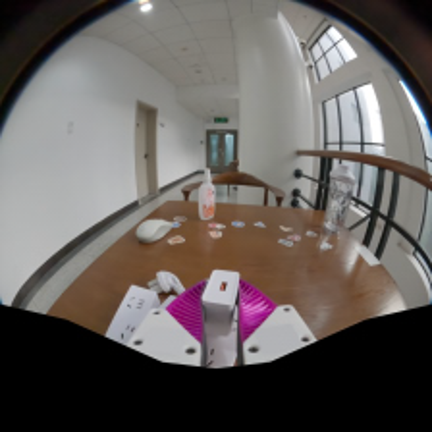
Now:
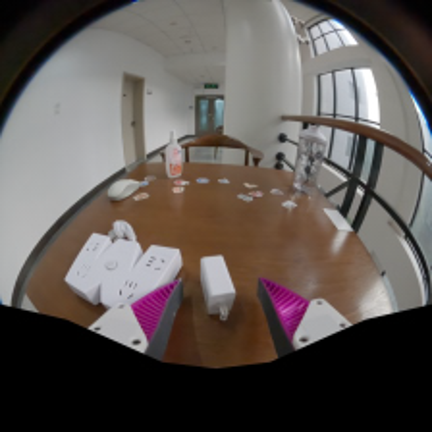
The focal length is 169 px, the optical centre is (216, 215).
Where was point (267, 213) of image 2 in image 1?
[310, 257]
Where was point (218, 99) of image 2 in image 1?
[228, 134]
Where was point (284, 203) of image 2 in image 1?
[321, 245]
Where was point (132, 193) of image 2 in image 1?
[164, 236]
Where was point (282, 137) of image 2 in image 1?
[298, 173]
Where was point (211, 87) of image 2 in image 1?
[221, 121]
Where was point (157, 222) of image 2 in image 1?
[203, 272]
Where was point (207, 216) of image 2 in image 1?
[256, 265]
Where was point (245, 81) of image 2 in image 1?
[261, 116]
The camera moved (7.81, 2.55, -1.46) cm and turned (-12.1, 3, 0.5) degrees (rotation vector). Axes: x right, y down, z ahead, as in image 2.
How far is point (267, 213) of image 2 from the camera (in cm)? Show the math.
Match in image 1: (310, 257)
Lens distortion: too large to triangulate
Depth ≈ 36.0 cm
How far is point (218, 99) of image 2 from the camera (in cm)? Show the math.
Match in image 1: (228, 134)
Lens distortion: too large to triangulate
Depth ≈ 597.0 cm
